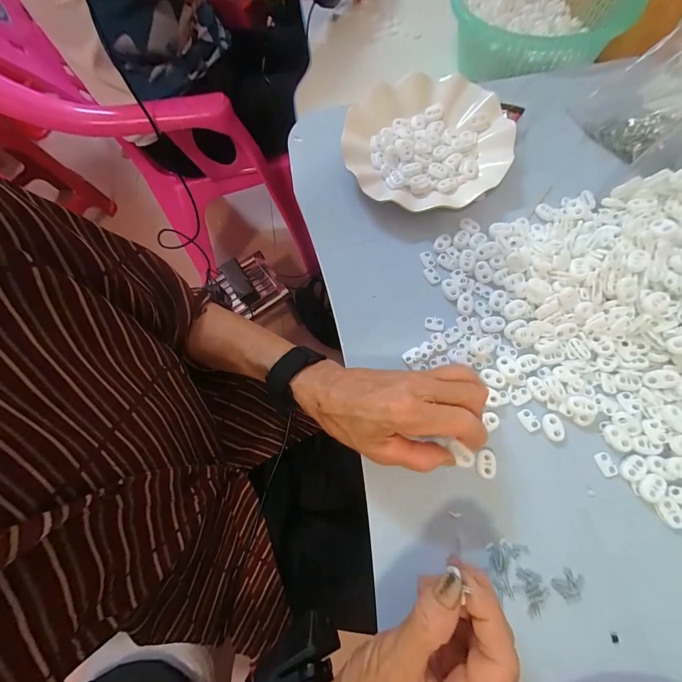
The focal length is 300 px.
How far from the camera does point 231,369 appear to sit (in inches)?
12.12

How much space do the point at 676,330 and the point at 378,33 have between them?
68.4 cm

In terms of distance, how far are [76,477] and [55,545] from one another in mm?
37

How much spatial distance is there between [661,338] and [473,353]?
0.147 meters

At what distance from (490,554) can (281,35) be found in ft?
3.549

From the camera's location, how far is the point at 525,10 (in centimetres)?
40.4

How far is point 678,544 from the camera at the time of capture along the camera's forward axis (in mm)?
220

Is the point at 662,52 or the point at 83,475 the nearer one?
the point at 83,475

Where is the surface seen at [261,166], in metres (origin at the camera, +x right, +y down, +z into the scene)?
(-0.198, -0.436, 0.749)

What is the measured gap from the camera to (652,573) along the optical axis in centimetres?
21.7

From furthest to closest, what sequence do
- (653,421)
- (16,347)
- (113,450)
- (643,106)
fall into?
(643,106) > (653,421) > (113,450) > (16,347)

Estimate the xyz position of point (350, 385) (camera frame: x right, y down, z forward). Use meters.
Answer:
(0.007, 0.033, 0.226)

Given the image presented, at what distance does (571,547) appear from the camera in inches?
8.87

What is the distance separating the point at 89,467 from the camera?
18.8 cm

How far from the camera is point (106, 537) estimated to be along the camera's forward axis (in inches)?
8.08

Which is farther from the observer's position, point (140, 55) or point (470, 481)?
point (140, 55)

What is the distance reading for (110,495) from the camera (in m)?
0.202

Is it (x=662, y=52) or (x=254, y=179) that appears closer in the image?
(x=662, y=52)

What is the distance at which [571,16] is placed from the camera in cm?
44.5

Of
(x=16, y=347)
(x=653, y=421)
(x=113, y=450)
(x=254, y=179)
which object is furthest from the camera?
(x=254, y=179)

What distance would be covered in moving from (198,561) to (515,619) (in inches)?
12.15

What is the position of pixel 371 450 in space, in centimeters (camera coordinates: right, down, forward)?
(2.2, 7.8, 21.2)

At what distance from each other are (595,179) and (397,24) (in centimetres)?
48.2
